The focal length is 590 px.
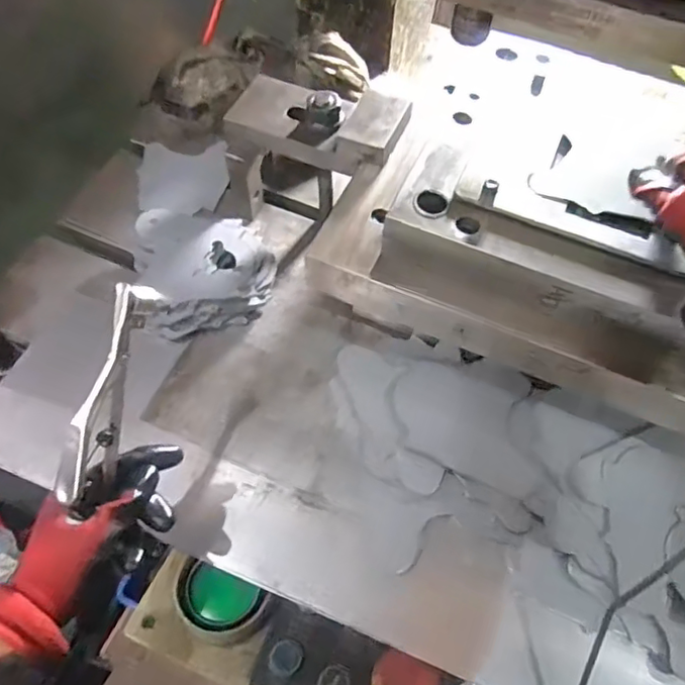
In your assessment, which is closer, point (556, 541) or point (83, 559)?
point (83, 559)

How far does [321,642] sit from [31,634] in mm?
273

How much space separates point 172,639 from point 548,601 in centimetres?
35.1

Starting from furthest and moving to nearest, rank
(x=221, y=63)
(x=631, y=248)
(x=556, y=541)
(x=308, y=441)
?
(x=221, y=63) → (x=308, y=441) → (x=556, y=541) → (x=631, y=248)

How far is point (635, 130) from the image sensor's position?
0.539 meters

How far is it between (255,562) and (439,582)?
16.7 centimetres

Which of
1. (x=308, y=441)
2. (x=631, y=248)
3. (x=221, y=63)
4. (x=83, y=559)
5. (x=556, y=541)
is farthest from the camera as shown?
(x=221, y=63)

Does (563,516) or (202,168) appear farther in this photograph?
(202,168)

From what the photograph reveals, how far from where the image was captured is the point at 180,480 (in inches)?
22.41

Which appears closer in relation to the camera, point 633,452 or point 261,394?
point 633,452

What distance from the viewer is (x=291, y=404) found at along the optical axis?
1.994 ft

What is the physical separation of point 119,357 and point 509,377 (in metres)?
0.375

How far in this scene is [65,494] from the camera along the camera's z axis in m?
0.409

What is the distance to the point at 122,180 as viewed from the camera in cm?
75.7

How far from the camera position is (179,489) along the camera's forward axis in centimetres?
56.6

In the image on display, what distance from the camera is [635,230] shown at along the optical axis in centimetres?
48.3

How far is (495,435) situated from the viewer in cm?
56.9

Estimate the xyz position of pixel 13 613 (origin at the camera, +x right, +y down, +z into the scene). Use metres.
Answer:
(-0.214, 0.177, 0.387)

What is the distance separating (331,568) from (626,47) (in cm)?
82.4

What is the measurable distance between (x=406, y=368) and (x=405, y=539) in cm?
16.8

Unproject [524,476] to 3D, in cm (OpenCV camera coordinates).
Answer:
(16.8, 12.3, 54.8)

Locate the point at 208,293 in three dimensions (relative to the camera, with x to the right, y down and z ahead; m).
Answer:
(-0.143, -0.052, 0.635)

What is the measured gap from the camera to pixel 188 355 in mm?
639
